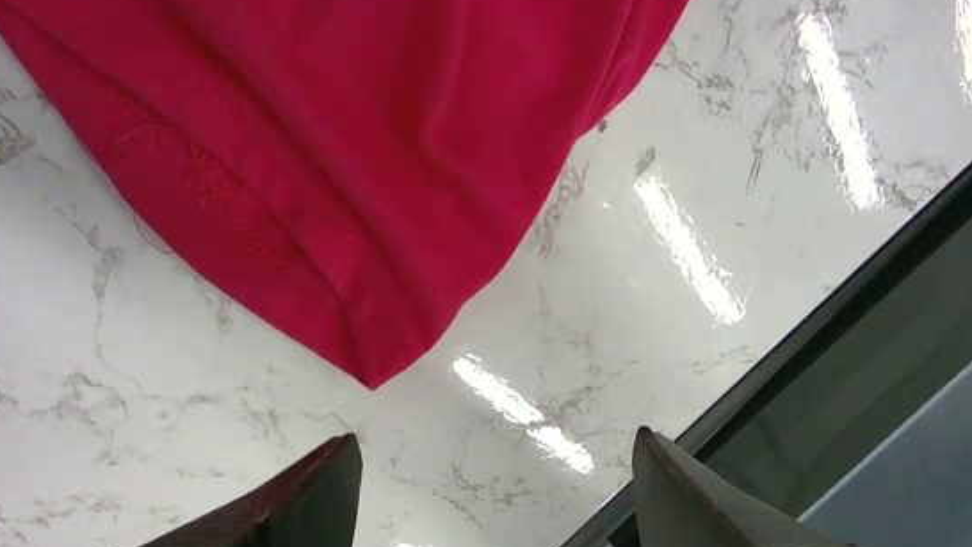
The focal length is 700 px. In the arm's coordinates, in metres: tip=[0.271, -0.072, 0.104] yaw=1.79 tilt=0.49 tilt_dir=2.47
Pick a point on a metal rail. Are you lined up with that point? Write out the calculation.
Metal rail: pixel (935, 451)
Going straight down, the gripper lands at: (385, 277)
Offset right in the picture: about 0.369 m
Offset up in the picture: about -0.213 m
Picture right, in the arm's axes = (cos(yaw), sin(yaw)) = (cos(1.79), sin(1.79)) = (-0.217, 0.976)
Picture up, in the arm's axes = (-sin(yaw), cos(yaw)) = (-0.976, -0.217)
Move = offset right * picture right + offset up * picture up = 0.369 * (-0.217, 0.976) + (-0.213) * (-0.976, -0.217) = (0.128, 0.406) m
New position = tip + move = (0.271, -0.072) + (0.128, 0.406) = (0.399, 0.334) m
Length of the move = sqrt(0.128^2 + 0.406^2) = 0.426 m
Lined up (within 0.02 m)? 0.426 >= 0.02, so no
